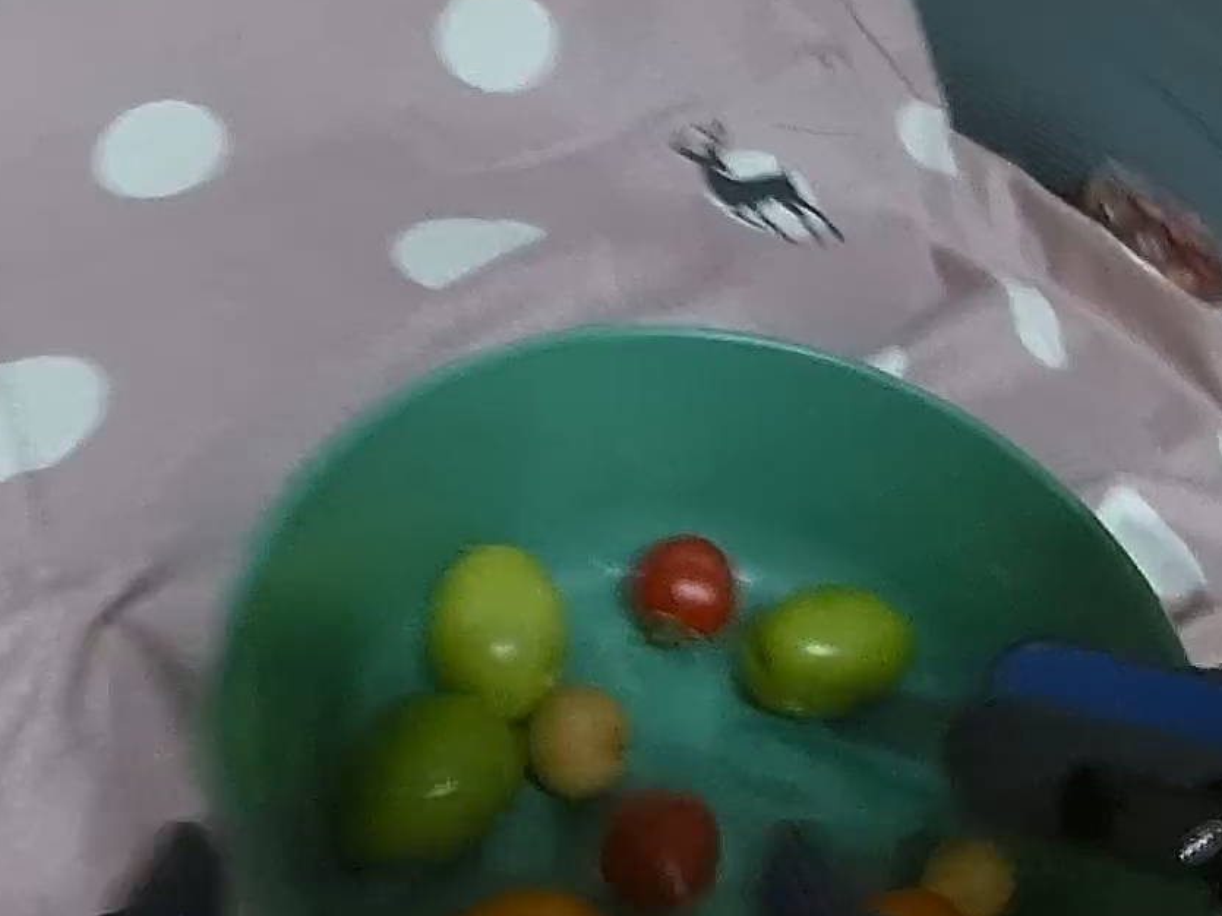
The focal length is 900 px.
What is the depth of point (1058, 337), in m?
0.439
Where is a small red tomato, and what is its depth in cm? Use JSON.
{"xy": [663, 833], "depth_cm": 19.6}
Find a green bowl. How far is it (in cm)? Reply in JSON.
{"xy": [597, 444], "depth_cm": 23.7}
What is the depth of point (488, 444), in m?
0.222
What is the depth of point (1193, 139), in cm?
42.7
